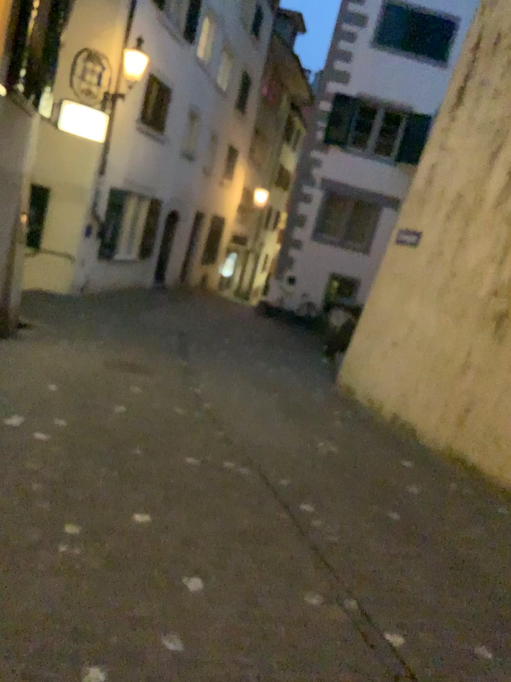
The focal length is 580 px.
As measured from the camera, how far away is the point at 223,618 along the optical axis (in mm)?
2398

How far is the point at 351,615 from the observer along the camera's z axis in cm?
269

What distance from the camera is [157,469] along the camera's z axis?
402 centimetres

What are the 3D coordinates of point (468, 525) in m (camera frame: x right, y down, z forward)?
(1.59, 1.42, 4.28)

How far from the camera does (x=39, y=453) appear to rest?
12.1 ft

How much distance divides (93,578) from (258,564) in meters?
0.89

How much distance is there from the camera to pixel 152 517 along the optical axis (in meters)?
3.20

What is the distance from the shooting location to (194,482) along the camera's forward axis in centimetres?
395

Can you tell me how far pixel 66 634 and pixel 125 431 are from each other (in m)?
2.67

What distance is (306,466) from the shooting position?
16.3 feet

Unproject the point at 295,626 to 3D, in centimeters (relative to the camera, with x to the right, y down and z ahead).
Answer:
(18, 126, 248)

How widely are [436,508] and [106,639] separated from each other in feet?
10.3

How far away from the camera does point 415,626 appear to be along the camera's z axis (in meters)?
2.72

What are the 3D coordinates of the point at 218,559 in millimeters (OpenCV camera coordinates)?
(-183, 1137, 2898)

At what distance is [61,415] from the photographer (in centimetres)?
460
